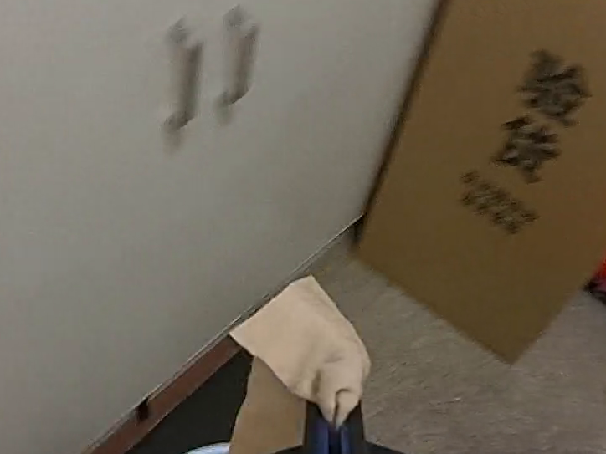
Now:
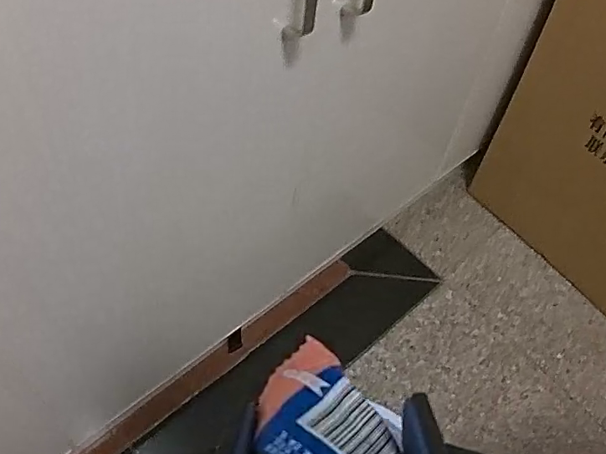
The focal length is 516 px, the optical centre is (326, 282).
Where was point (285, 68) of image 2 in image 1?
[169, 154]
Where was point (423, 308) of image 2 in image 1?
hidden
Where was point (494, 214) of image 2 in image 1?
[381, 274]
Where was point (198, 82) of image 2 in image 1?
[95, 170]
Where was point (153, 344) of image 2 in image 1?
[68, 414]
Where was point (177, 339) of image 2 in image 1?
[90, 410]
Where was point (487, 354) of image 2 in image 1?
[385, 405]
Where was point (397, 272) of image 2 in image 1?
hidden
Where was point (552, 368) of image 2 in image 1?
[450, 411]
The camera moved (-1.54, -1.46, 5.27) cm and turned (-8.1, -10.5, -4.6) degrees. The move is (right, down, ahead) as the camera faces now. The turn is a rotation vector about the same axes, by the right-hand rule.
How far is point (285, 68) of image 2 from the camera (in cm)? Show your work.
Match in image 1: (169, 154)
Lens distortion: too large to triangulate
Depth by eye ≈ 40.8 cm
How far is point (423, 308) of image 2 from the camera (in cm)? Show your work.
Match in image 1: hidden, so can't triangulate
Depth by eye ≈ 87.7 cm
